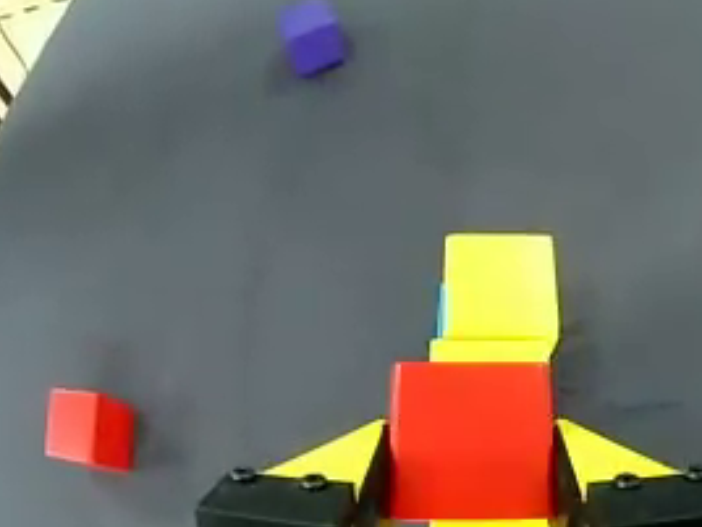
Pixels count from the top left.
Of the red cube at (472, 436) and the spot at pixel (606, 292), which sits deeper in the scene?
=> spot at pixel (606, 292)
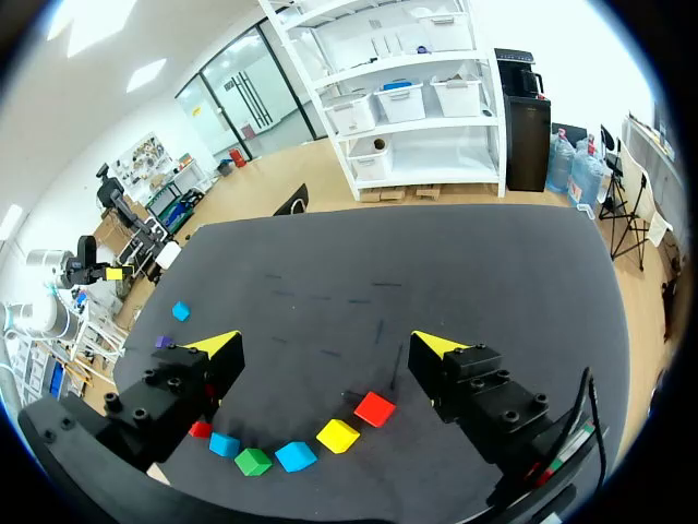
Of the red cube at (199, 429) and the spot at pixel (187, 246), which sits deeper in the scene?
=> spot at pixel (187, 246)
